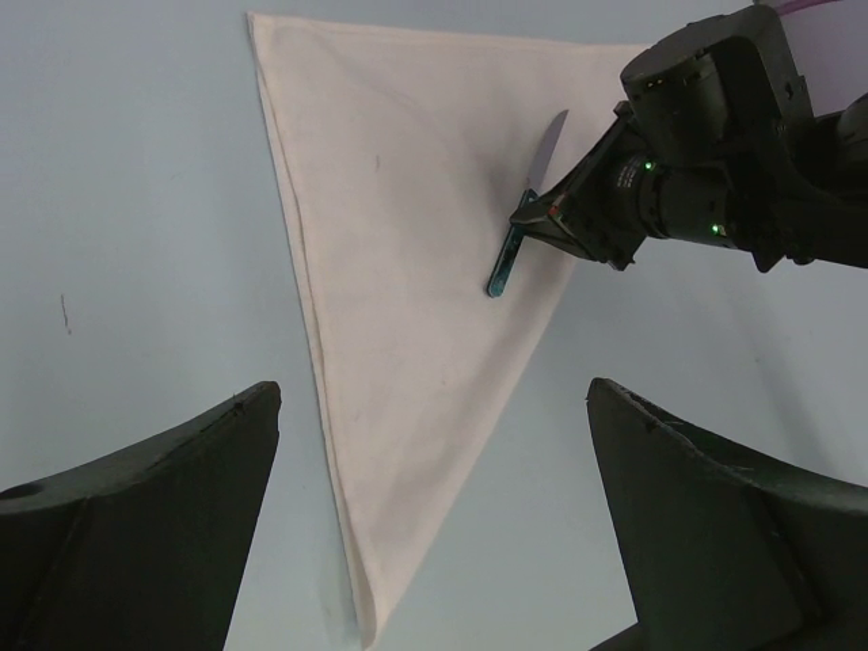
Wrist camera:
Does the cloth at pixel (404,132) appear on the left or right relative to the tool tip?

left

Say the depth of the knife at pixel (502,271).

44 cm

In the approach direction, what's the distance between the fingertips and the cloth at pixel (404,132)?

33 cm

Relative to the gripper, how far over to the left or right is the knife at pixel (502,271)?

right: 6 cm

